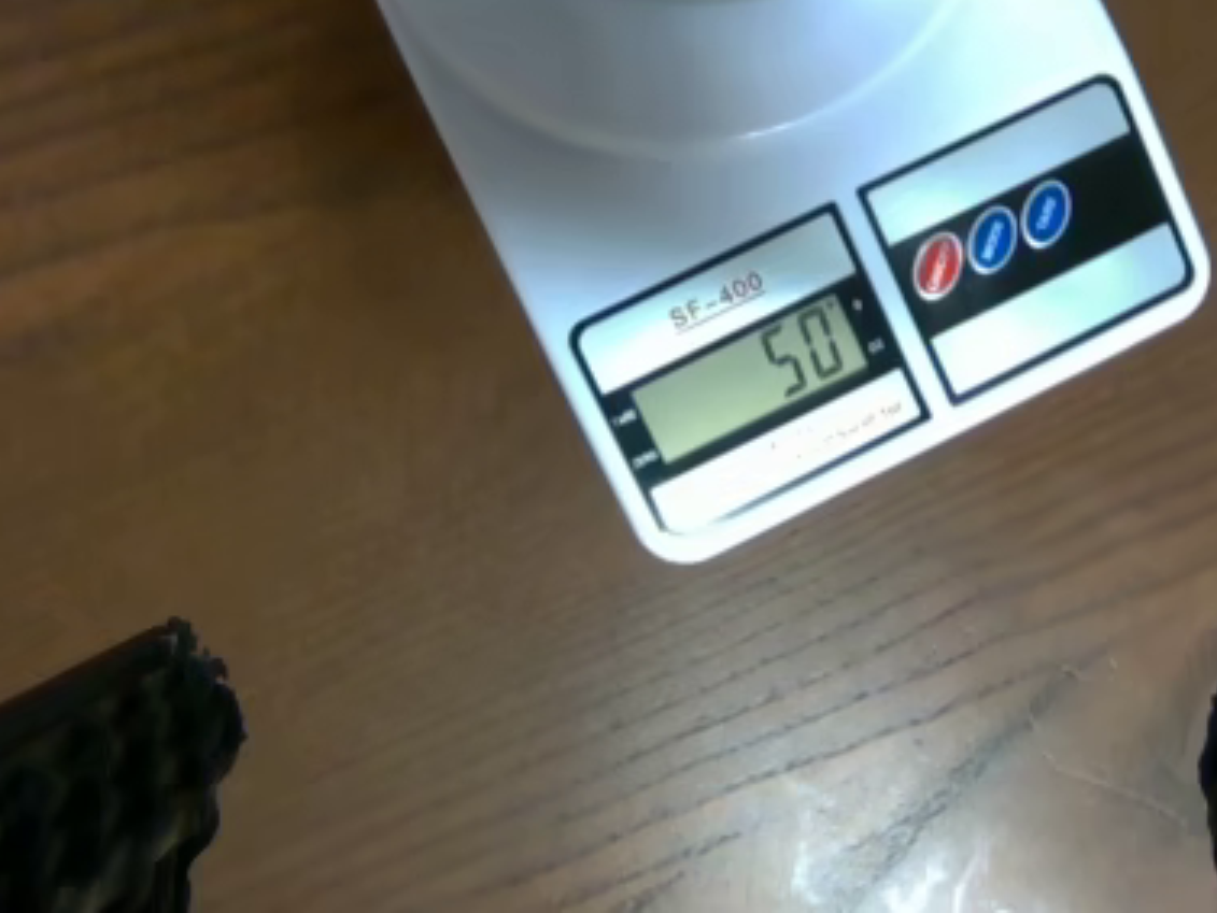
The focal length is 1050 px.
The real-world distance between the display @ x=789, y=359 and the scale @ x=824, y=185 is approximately 4 centimeters.
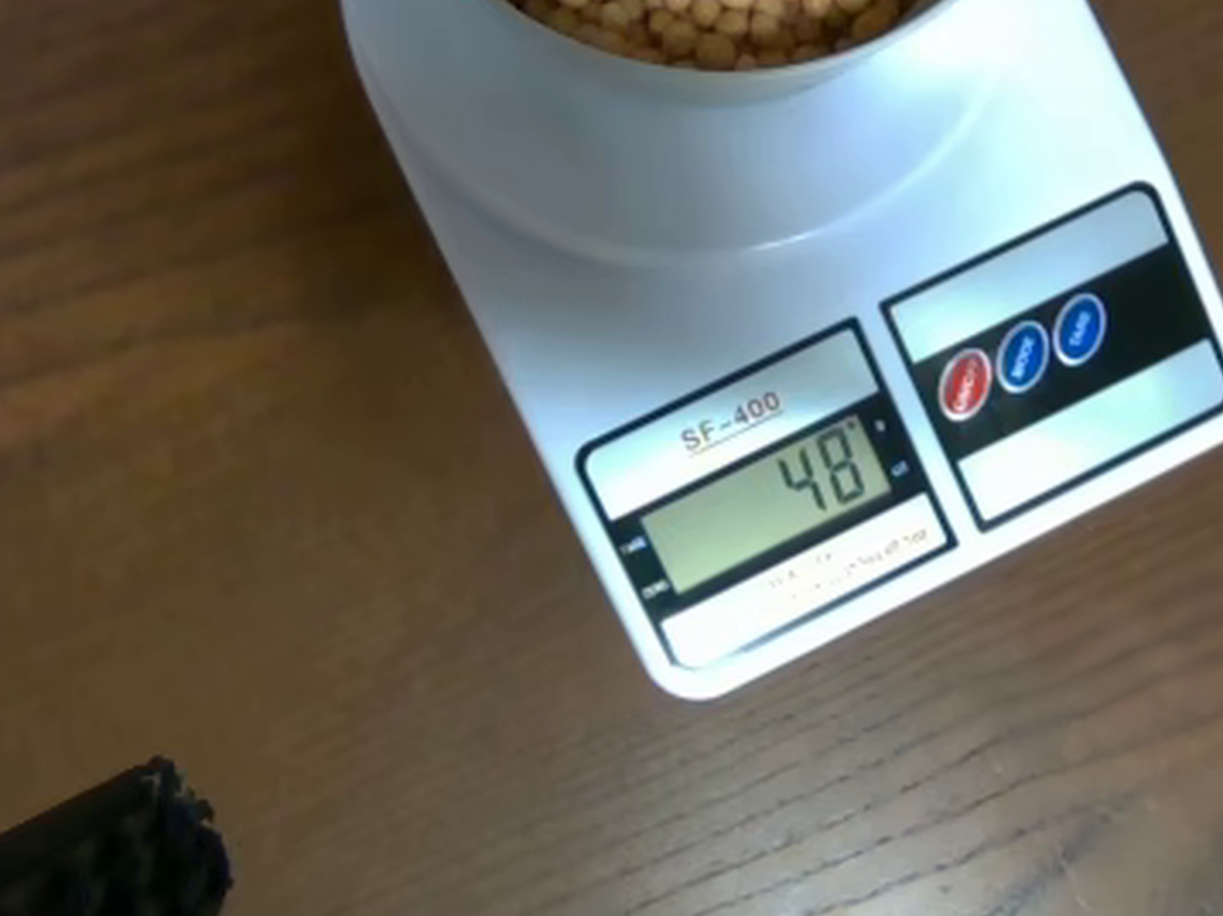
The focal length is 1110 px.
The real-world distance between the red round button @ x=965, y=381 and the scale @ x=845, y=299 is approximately 3 centimeters.
